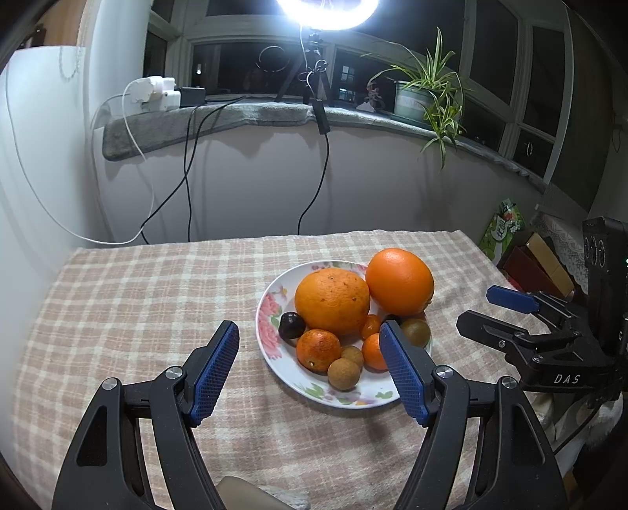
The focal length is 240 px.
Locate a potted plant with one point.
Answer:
(427, 91)

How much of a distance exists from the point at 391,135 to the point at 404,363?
520 millimetres

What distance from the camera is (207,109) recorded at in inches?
13.80

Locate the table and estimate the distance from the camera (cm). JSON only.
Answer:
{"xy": [130, 297], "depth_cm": 24.5}

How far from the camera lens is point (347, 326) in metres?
0.213

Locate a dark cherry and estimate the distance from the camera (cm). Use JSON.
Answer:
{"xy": [291, 325], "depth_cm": 21.5}

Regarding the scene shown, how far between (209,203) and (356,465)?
515 millimetres

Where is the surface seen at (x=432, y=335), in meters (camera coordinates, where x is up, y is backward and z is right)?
(-0.093, -0.262, 0.153)

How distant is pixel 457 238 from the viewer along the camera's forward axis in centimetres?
46.1

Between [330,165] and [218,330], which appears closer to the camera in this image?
[218,330]

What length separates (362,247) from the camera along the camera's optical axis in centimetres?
38.9

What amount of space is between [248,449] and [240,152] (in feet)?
1.542

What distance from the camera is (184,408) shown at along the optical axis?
0.061 meters

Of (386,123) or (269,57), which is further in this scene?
(269,57)

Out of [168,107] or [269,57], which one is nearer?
[168,107]

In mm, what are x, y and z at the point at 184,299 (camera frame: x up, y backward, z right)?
(-47, -262, -151)

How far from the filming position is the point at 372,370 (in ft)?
0.691

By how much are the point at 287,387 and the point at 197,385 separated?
0.494ft

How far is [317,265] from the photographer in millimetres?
293

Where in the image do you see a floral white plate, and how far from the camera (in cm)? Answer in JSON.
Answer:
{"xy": [271, 309], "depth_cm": 23.8}

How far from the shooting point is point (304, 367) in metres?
0.204
